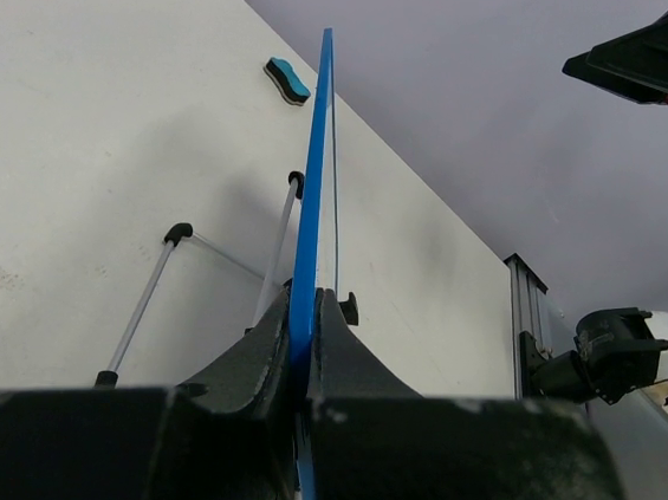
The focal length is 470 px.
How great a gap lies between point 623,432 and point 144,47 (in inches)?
33.36

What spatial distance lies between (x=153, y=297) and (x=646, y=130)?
74.5 centimetres

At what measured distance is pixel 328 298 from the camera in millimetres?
134

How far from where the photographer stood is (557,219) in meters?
0.808

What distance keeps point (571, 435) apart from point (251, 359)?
0.066 metres

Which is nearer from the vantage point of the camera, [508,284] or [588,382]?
[588,382]

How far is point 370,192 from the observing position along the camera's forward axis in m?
0.629

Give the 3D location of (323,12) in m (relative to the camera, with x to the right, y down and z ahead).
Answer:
(-0.018, -0.394, 0.764)

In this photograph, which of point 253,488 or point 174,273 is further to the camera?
point 174,273

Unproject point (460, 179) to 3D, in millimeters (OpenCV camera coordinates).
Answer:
(224, -126, 826)

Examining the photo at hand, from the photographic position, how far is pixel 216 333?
1.068 ft

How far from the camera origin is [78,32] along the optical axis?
0.414 meters

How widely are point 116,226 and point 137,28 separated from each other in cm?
27.6

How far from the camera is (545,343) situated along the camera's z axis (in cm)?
72.1

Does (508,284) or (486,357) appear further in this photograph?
(508,284)

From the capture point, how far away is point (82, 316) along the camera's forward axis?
26.8cm

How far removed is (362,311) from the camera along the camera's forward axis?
0.457 m

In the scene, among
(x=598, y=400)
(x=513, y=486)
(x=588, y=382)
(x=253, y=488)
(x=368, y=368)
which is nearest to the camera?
(x=513, y=486)

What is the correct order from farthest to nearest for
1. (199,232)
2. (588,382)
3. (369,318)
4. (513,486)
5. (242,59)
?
1. (242,59)
2. (588,382)
3. (369,318)
4. (199,232)
5. (513,486)

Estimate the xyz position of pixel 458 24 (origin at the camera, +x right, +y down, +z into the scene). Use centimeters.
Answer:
(19.2, -34.8, 71.4)

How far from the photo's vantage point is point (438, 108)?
0.781 meters

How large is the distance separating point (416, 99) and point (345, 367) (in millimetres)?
764

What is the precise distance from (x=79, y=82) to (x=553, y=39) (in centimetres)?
64.3
